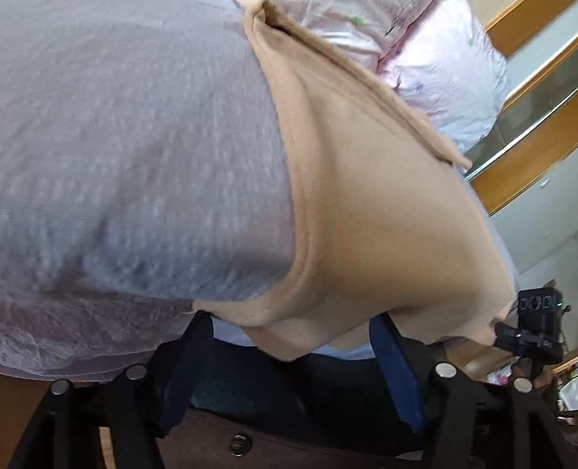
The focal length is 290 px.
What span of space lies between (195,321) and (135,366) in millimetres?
29

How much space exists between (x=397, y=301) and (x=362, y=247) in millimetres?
31

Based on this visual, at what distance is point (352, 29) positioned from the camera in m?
0.391

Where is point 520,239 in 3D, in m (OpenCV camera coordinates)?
(1.909, 0.023, 1.794)

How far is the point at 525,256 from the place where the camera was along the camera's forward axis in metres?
1.933

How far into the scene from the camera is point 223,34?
4.94 inches

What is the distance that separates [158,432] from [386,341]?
8.0 centimetres

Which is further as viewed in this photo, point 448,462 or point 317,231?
point 317,231

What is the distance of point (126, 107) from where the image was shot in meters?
0.057

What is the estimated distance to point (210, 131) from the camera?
0.071m

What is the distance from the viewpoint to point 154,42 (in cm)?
7.9

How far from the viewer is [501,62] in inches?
20.69

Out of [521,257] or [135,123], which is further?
[521,257]

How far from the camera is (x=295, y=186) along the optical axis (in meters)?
0.080

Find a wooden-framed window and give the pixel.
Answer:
[564,94]

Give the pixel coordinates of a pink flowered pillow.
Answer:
[388,2]

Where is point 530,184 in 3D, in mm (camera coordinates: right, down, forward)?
(1630, -358, 1400)

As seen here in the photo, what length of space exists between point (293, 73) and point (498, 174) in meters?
2.246

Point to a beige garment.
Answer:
(355, 201)

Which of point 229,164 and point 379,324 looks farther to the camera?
point 379,324

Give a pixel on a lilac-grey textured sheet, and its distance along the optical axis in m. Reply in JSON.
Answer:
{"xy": [99, 164], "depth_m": 0.047}
